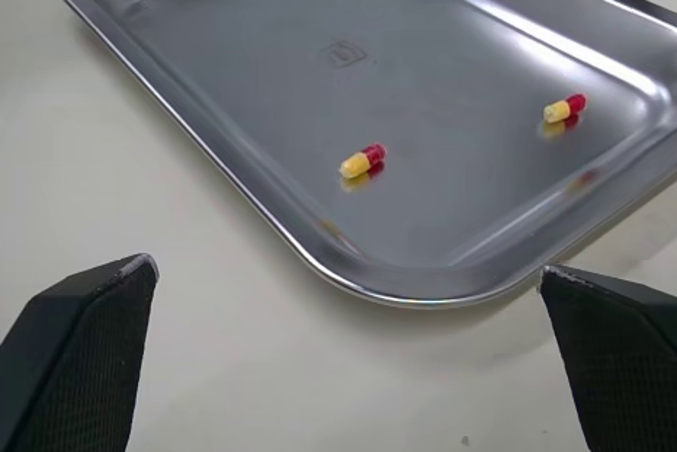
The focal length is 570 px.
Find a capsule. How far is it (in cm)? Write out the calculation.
Pixel: (369, 157)
Opposite edges: (340, 173), (384, 149)
Size in pixels = sqrt((384 - 340)^2 + (173 - 149)^2) = 50 px
Real size: about 2.1 cm
Depth = focal length * real size / size in pixels = 570 * 2.1 / 50 = 23.9 cm
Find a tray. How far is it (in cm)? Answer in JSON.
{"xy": [308, 26], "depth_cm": 30.9}
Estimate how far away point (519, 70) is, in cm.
27.1
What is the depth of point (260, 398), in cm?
16.9
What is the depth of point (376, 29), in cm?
30.1
